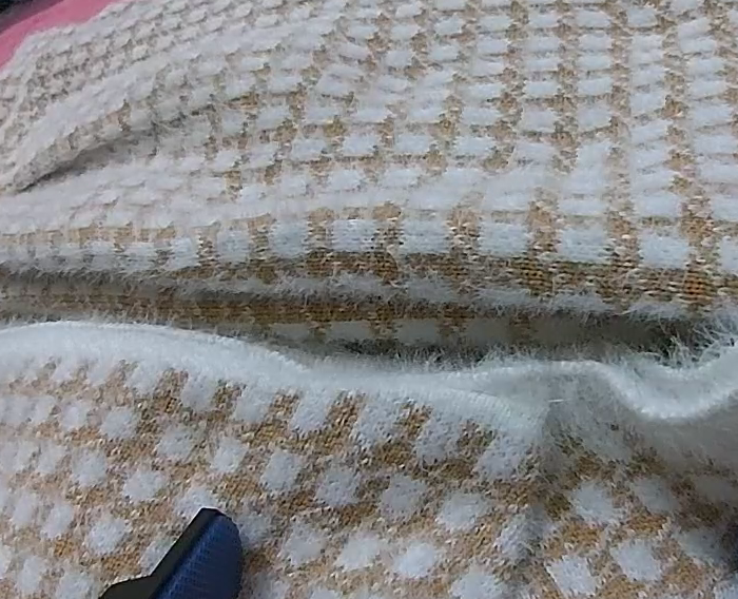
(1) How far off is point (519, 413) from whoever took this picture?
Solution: Approx. 10.3 cm.
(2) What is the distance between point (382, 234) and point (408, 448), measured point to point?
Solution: Approx. 3.7 cm.
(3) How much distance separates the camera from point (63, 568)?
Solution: Approx. 11.5 cm.
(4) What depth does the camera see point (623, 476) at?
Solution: Approx. 9.5 cm.
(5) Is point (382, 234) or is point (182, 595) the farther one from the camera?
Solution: Point (382, 234).
